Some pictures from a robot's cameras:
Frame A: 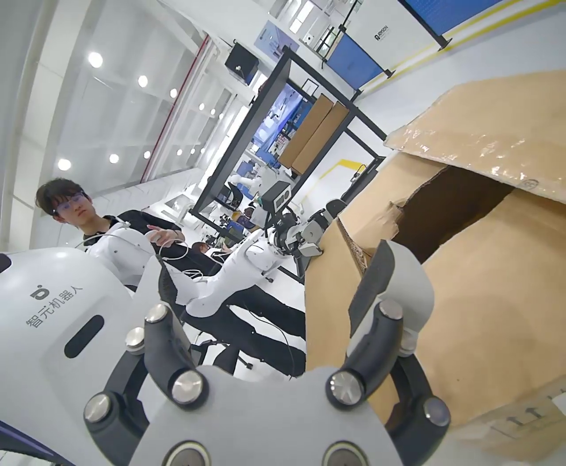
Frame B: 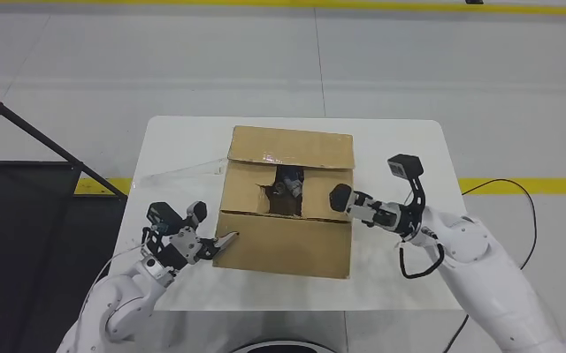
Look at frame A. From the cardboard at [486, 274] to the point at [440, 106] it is 0.8 ft.
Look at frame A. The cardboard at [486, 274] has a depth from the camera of 0.4 ft.
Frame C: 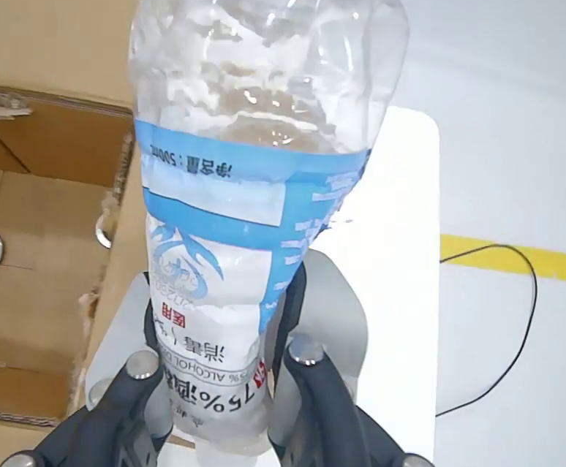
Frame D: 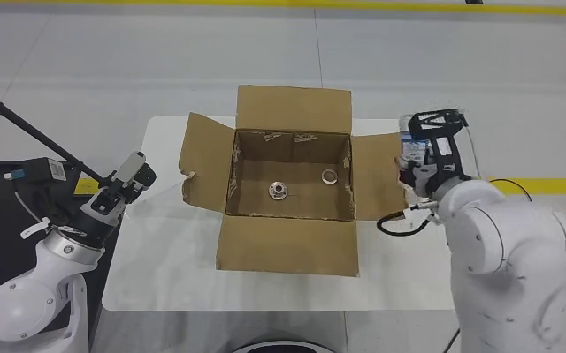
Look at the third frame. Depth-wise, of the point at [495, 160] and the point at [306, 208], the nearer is the point at [306, 208].
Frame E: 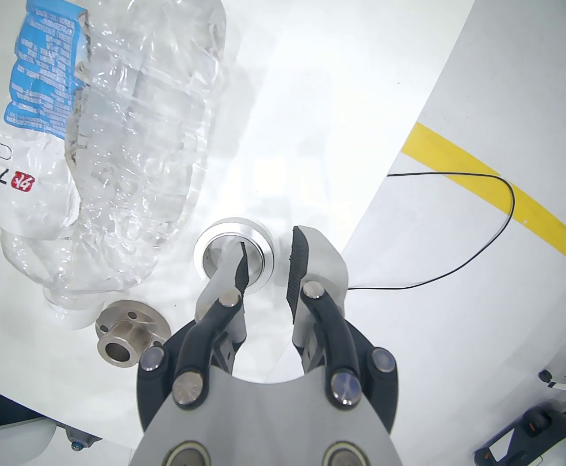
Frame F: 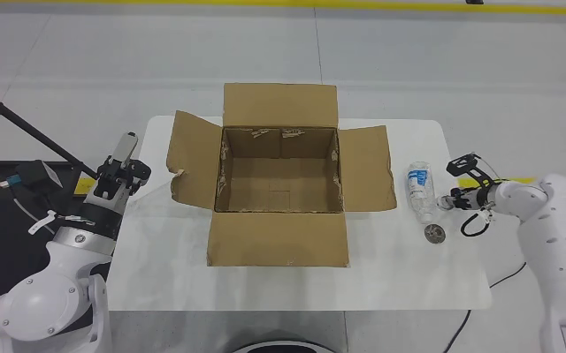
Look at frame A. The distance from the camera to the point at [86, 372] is 0.9 ft.
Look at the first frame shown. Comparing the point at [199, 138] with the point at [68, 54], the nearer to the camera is the point at [68, 54].
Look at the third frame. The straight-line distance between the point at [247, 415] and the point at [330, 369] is 0.1 ft.
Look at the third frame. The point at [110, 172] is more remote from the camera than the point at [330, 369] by 0.9 ft.
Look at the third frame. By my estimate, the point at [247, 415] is 0.3 ft from the camera.
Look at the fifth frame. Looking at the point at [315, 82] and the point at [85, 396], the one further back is the point at [85, 396].
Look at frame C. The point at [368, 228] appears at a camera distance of 1.6 ft.
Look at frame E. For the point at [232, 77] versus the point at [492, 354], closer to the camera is the point at [232, 77].
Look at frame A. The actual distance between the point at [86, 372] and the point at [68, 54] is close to 13.8 ft.
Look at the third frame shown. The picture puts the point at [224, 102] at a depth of 0.2 ft.
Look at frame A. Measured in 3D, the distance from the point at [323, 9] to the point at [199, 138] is 13.1 ft.
